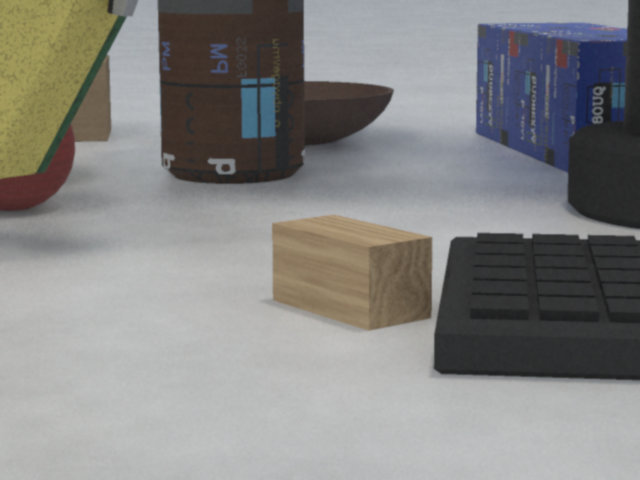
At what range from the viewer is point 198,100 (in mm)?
721

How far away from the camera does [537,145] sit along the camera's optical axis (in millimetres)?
808

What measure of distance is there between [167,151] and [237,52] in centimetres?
6.5

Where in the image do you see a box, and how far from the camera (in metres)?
[547, 84], 0.788 metres

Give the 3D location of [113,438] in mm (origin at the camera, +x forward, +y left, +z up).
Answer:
(353, 49, -47)

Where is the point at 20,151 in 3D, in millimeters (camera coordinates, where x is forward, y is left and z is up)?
(555, 112, 33)

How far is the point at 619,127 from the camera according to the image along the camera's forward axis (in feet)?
2.181

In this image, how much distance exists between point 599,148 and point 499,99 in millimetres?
258

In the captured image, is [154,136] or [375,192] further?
[154,136]

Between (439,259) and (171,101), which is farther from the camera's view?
(171,101)

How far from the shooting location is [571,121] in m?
0.754

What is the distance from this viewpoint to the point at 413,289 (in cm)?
46.0

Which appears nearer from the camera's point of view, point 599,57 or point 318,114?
point 599,57

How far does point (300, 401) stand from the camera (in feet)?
1.252

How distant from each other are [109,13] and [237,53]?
0.587ft

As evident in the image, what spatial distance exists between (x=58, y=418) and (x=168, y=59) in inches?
15.16

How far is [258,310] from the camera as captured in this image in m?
0.477

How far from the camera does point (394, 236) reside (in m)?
0.462
